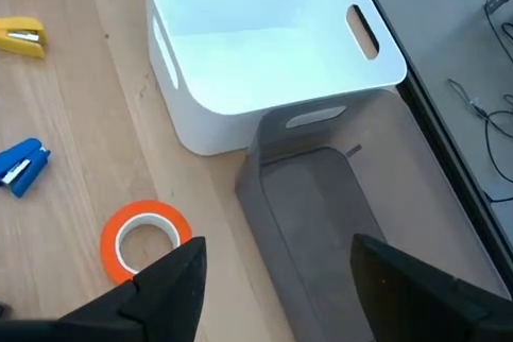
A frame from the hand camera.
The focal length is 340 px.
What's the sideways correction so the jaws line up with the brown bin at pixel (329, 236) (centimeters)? 6.5 cm right.
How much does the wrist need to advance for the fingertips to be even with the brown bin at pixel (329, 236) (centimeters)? About 17.7 cm, forward only.
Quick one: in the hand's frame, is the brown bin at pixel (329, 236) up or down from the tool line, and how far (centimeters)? Shift 9.1 cm down.
